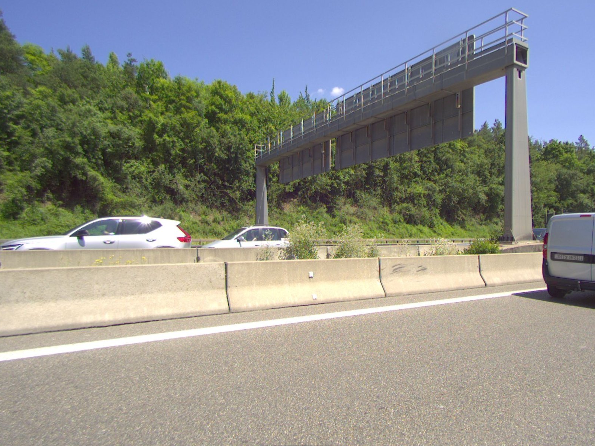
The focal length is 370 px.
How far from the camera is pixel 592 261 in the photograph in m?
7.01

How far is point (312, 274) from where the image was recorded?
7234 mm

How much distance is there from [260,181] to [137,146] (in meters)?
13.7

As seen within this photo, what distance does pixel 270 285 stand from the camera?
6.75m

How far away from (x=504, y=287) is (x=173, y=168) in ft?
99.9

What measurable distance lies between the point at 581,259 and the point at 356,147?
1494 centimetres

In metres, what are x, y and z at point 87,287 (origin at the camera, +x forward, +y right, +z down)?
(5.37, -3.05, 0.90)

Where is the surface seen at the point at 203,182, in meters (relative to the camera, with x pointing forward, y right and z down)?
(36.48, -9.33, -3.88)

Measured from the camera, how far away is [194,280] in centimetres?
617

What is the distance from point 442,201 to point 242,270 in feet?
155

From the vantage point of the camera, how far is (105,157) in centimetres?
3123

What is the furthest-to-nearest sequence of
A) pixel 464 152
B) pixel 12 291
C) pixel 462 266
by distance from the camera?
pixel 464 152, pixel 462 266, pixel 12 291

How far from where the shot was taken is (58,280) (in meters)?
5.18

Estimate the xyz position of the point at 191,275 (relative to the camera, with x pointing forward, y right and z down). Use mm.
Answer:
(6139, -1765, 851)

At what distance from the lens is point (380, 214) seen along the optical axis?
1784 inches

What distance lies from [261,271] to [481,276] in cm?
636

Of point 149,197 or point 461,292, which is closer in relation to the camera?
point 461,292

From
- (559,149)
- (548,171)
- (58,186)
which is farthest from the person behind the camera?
(559,149)

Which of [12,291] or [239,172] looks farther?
[239,172]

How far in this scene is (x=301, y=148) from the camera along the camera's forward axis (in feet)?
86.3

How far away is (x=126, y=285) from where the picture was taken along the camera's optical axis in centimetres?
560

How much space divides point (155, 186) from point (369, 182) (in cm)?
2667

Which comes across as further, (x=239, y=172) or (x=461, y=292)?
(x=239, y=172)
